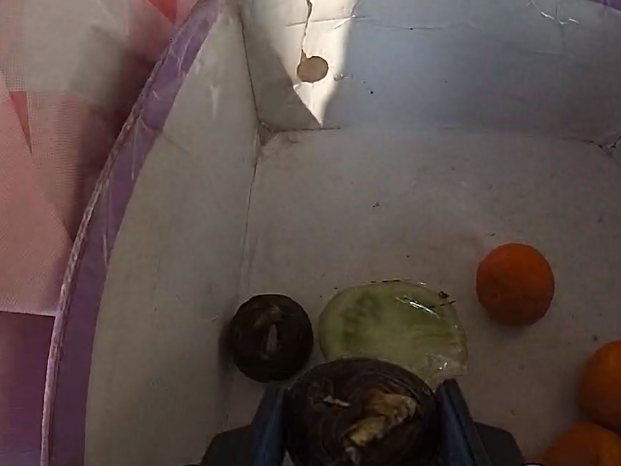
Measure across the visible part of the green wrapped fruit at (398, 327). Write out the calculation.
True size ~ 6.2 cm
Opposite edges: (323, 309), (467, 345)
Size in the image = sqrt((467 - 323)**2 + (345 - 309)**2) = 148 px
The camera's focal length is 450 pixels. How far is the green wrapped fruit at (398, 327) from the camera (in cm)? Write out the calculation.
Depth = focal length * true size / size in the image = 450 * 6.2 / 148 = 18.9 cm
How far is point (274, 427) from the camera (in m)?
0.100
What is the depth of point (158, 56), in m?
0.165
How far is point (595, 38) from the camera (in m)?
0.196
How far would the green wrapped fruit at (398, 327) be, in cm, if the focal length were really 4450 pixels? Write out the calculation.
Depth = focal length * true size / size in the image = 4450 * 6.2 / 148 = 186.4 cm
